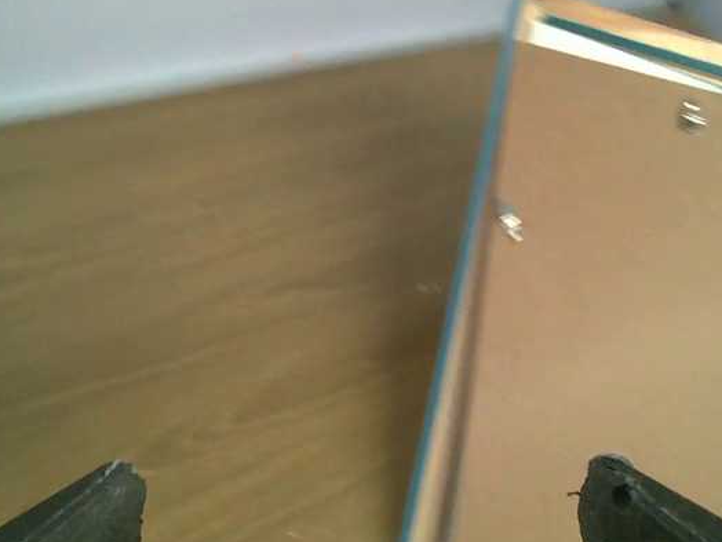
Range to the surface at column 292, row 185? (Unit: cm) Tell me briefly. In camera coordinates, the surface at column 292, row 185 has a depth of 44.0 centimetres.
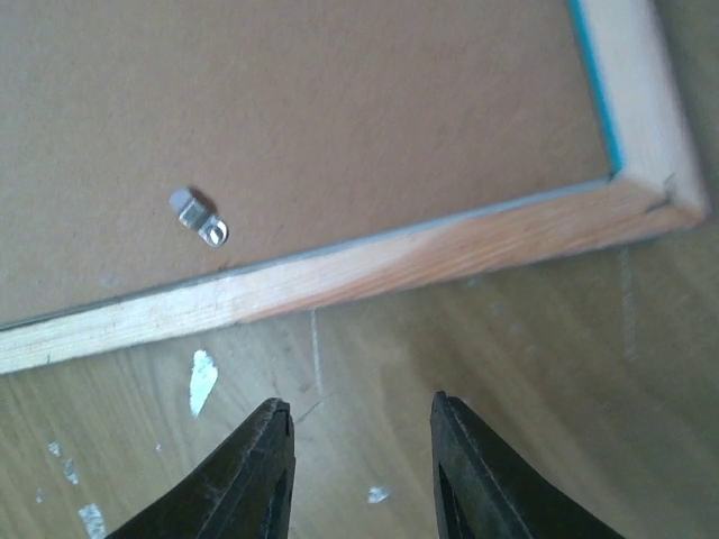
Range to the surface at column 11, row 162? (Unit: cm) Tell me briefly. In camera coordinates, the surface at column 11, row 162 has a depth of 17.1 centimetres.
